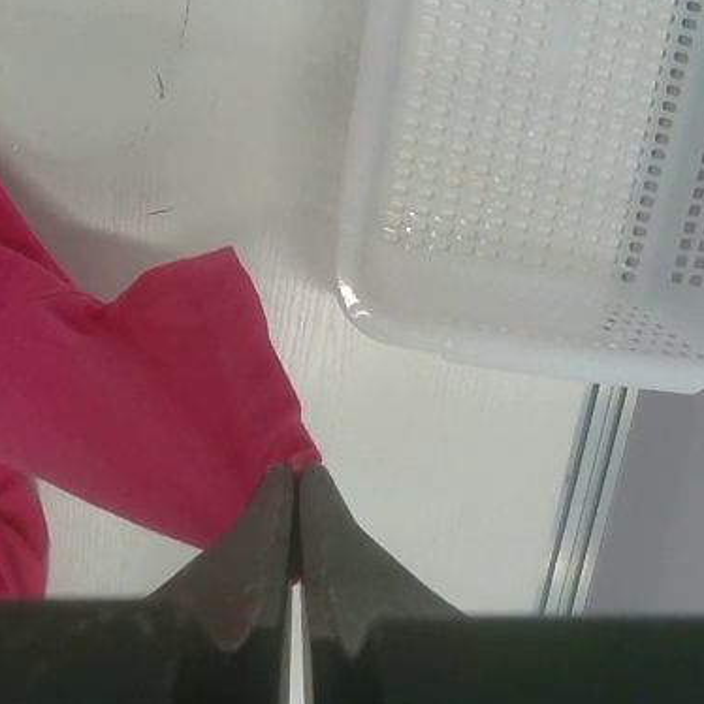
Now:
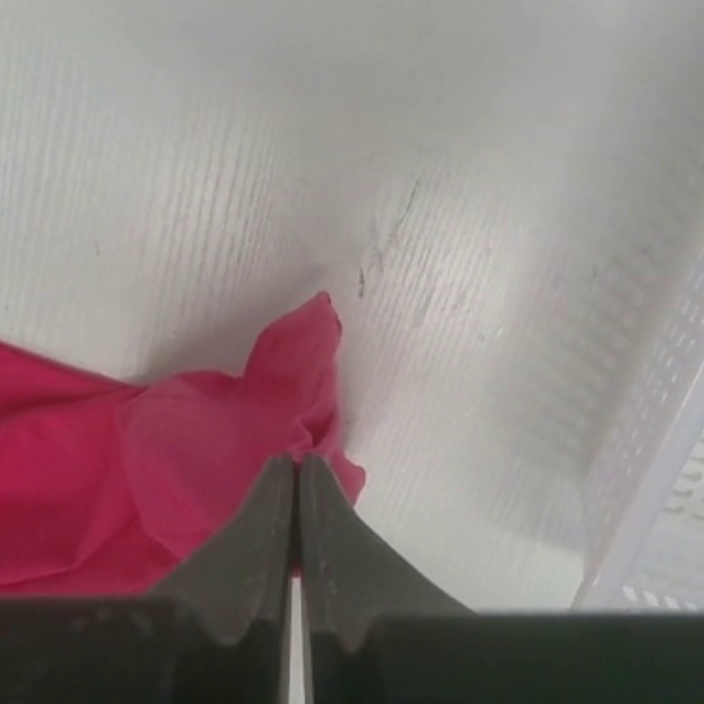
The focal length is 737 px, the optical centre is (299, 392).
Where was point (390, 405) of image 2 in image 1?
[197, 185]
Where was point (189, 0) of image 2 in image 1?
out of view
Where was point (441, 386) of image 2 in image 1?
[234, 163]
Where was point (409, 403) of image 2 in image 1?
[211, 181]
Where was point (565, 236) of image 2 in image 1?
[302, 26]
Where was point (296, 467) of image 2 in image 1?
on the gripper
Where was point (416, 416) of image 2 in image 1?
[220, 192]
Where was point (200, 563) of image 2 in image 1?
on the gripper
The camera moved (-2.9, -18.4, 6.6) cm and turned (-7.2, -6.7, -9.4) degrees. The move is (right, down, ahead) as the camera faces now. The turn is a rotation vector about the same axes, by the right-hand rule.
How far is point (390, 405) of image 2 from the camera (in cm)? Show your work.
Match in image 1: (197, 185)
Lens distortion: small
With the camera's turn undone = (197, 185) rotated by (7.2, 6.7, 9.4) degrees = (325, 75)
Shift in y = 75 - 405 = -330 px
Pixels from centre = 75 - 392 = -317 px
Depth = (focal length * move down - pixels from centre * move ahead) / shift = (737 * (-18.4) - (-317) * 6.6) / (-330) = (-13560.8 - (-2092.2)) / (-330) = -11468.6 / (-330) = 34.8 cm
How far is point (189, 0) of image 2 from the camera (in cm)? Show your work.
Match in image 1: out of view, so can't triangulate
Depth by eye ≈ 28.9 cm
